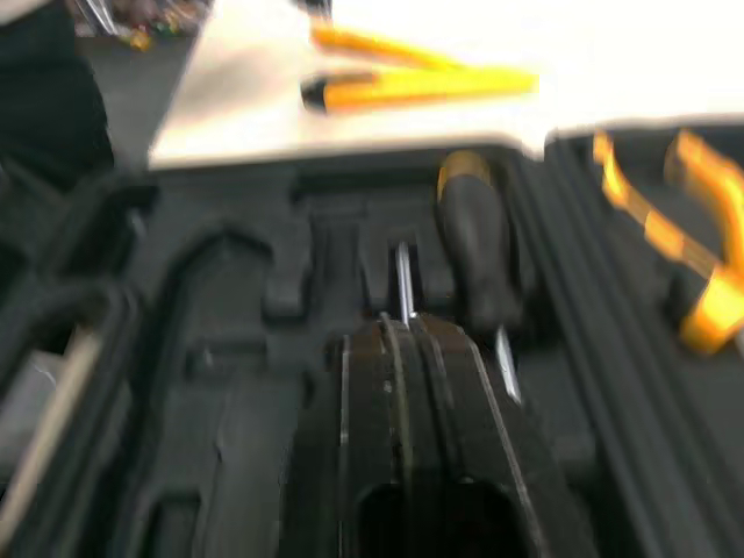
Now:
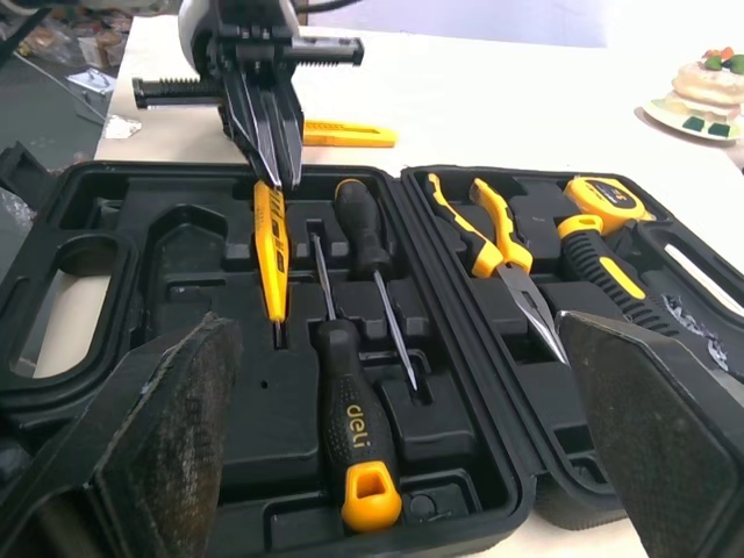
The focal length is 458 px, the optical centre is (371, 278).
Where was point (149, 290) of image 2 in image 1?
[159, 363]
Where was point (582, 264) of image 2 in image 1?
out of view
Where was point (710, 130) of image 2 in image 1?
out of view
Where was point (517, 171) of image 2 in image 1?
out of view
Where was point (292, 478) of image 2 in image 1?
out of view
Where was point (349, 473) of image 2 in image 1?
out of view
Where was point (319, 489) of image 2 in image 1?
out of view
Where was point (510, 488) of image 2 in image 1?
out of view
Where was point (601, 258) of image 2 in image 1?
out of view
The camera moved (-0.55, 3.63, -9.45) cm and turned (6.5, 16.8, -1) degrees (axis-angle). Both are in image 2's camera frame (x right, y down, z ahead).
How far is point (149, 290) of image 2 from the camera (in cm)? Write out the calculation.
Same point in image 1: (159, 363)
Lens distortion: small
With the camera's turn undone = (159, 363) rotated by (-6.5, -16.8, 1) degrees = (-50, 438)
Shift in x = -50 - 149 = -199 px
Pixels from centre = -50 - 371 = -421 px
Depth = (focal length × move right - pixels from centre × move ahead) / shift = (458 × (-0.55) - (-421) × (-9.45)) / (-199) = (-251.9 - 3978.45) / (-199) = -4230.35 / (-199) = 21.3 cm
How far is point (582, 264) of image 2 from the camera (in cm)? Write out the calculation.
Same point in image 1: out of view, so can't triangulate
Depth ≈ 25.6 cm
